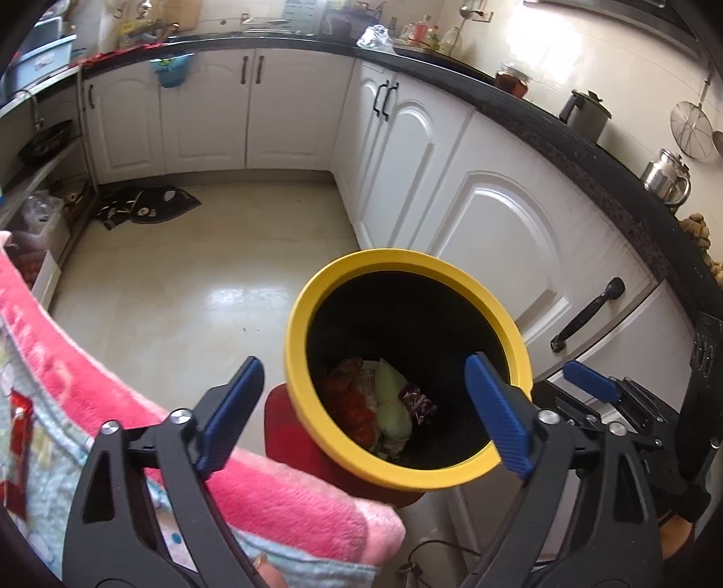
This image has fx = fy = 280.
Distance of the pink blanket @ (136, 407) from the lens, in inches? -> 5.0in.
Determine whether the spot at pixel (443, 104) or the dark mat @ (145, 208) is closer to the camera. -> The spot at pixel (443, 104).
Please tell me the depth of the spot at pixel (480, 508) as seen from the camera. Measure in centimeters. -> 37.6cm.
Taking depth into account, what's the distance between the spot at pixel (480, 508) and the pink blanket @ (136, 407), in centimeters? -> 57.1cm.
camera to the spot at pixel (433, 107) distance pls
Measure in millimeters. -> 492mm.
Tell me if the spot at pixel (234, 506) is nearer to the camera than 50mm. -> No.
